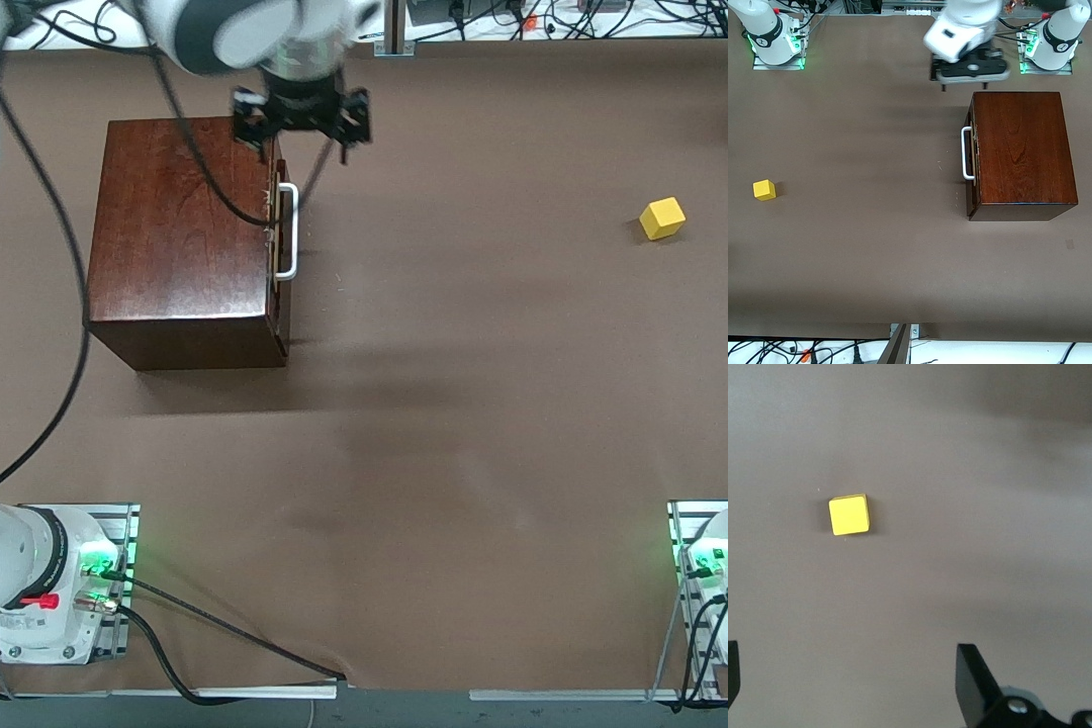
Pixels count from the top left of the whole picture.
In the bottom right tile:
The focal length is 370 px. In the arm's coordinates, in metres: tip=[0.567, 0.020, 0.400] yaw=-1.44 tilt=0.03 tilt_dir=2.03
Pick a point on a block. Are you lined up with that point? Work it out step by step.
Block: pixel (850, 516)
Where the gripper would land: (873, 524)
Gap right in the picture ~ -0.029 m
Gap up in the picture ~ 0.018 m
Picture right, in the arm's axes = (cos(yaw), sin(yaw)) = (cos(-1.44), sin(-1.44)) = (0.130, -0.991)
Picture up, in the arm's axes = (-sin(yaw), cos(yaw)) = (0.991, 0.130)
Move = gap right * picture right + gap up * picture up = -0.029 * (0.130, -0.991) + 0.018 * (0.991, 0.130) = (0.014, 0.031) m
Goal = tip + move = (0.567, 0.020) + (0.014, 0.031) = (0.581, 0.051) m
Length of the move = sqrt(0.014**2 + 0.031**2) = 0.034 m
Lined up (within 0.02 m)? 0.034 >= 0.02, so no
